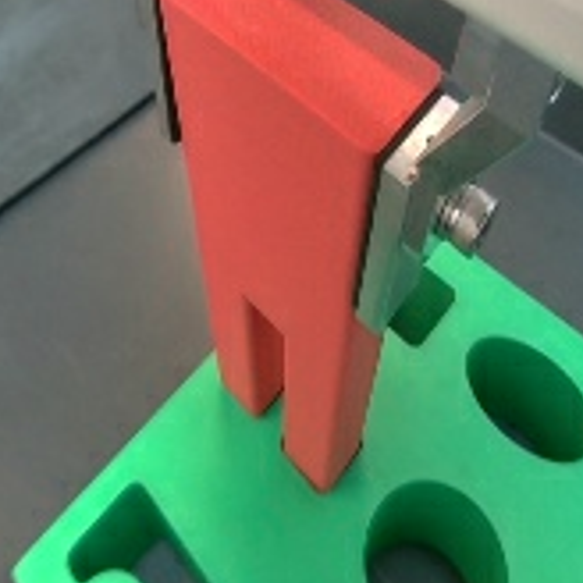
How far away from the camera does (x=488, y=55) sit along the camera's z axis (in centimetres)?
8.9

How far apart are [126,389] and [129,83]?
21.1 cm

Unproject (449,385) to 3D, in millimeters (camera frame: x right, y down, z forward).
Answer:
(69, 31, 248)

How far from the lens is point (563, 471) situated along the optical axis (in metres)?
0.227

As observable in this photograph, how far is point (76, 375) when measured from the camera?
1.042 feet

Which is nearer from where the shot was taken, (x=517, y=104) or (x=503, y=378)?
(x=517, y=104)

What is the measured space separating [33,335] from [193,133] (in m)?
0.236

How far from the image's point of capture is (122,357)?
1.059ft

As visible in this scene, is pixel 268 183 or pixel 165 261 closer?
pixel 268 183

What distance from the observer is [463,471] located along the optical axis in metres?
0.228

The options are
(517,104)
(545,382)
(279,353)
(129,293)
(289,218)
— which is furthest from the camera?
(129,293)

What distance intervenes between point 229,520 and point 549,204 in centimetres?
26.6

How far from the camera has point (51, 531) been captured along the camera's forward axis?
0.220 meters

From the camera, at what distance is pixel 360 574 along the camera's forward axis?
0.687 ft

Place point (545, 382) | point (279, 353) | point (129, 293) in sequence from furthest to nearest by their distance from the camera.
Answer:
point (129, 293) → point (545, 382) → point (279, 353)

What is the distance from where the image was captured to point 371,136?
0.105m

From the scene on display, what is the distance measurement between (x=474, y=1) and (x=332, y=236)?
0.177 feet

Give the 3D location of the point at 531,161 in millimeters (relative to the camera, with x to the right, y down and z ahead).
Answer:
(162, -66, 389)

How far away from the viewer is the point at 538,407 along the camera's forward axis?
27.0 centimetres

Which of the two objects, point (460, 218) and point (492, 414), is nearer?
point (460, 218)

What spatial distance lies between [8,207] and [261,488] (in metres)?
0.275

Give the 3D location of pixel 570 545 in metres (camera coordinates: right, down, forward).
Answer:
(0.104, 0.072, 0.213)

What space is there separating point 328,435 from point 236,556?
0.198 feet
